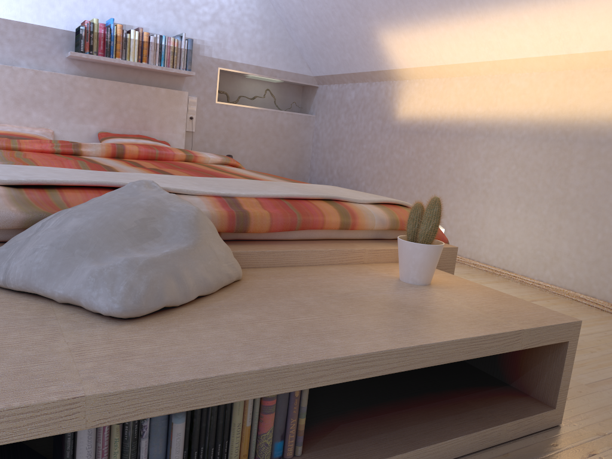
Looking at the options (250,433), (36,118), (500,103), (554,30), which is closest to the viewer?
(250,433)

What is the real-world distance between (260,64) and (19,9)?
1.90 metres

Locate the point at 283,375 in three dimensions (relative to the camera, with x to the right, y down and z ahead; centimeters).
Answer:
(-4, 26, 94)

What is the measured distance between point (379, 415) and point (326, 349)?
1.25 feet

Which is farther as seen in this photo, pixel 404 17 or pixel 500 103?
pixel 404 17

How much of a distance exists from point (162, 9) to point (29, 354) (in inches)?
154

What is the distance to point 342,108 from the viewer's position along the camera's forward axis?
474cm

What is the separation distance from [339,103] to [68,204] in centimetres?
367

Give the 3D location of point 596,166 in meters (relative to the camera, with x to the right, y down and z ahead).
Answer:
(1.53, -0.33, 2.80)

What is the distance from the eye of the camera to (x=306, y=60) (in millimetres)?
4905

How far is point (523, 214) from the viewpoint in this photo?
3.17 metres

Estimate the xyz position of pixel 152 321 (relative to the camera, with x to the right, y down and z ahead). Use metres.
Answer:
(-0.31, 0.19, 1.08)

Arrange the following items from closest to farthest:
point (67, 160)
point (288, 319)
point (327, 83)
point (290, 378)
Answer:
point (290, 378), point (288, 319), point (67, 160), point (327, 83)

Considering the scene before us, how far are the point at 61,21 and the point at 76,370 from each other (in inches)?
148

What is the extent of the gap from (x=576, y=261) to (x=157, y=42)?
326 centimetres

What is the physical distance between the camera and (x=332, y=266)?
173 centimetres

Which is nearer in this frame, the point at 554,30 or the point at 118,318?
the point at 118,318

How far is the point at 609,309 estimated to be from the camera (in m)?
2.71

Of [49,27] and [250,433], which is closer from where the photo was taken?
[250,433]

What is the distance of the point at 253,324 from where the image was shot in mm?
1127

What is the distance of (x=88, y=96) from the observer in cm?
395

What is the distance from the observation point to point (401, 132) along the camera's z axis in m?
4.08

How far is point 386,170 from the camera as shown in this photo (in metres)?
4.22
